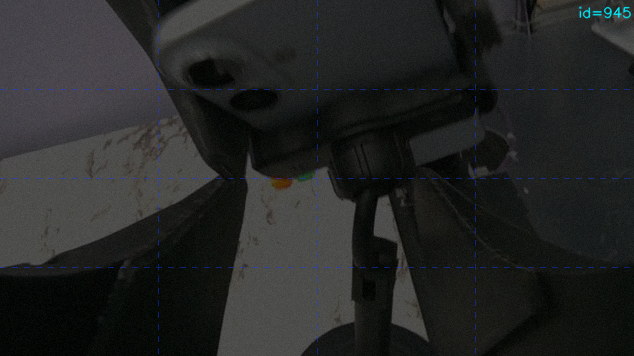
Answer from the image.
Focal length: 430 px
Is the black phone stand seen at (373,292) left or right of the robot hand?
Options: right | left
right
